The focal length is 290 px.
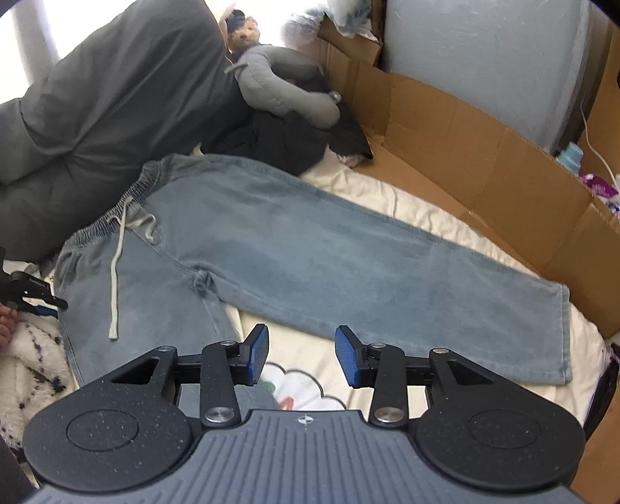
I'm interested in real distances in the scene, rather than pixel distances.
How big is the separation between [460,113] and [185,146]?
645 millimetres

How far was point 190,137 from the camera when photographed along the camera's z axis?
60.9cm

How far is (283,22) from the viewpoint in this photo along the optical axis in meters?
0.60

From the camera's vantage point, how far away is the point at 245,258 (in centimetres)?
47.6

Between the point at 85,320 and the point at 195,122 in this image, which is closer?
the point at 85,320

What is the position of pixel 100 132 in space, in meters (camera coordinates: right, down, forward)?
(-0.466, -0.298, 0.483)

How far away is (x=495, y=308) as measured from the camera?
0.41 m

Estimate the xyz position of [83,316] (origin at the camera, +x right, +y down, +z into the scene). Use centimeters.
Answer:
(-40.7, 9.9, 40.4)

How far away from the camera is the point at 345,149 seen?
64.7 centimetres

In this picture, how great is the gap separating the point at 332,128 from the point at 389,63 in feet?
0.80

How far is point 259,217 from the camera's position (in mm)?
525

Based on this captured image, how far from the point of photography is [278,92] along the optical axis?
0.56 metres

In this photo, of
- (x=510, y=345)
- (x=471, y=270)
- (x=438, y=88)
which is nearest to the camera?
(x=510, y=345)

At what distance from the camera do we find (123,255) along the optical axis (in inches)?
18.98

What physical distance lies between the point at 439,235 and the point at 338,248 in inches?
7.98

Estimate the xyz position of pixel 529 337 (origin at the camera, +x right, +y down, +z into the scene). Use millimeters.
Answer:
(383, 128, 366)

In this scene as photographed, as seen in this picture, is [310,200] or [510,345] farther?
[310,200]

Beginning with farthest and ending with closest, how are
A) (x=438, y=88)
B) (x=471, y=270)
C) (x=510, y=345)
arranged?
1. (x=438, y=88)
2. (x=471, y=270)
3. (x=510, y=345)

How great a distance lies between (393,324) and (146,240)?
47.2cm

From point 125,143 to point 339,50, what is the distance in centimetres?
60.2

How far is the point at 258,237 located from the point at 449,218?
381 mm

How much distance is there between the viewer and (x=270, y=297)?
1.428ft
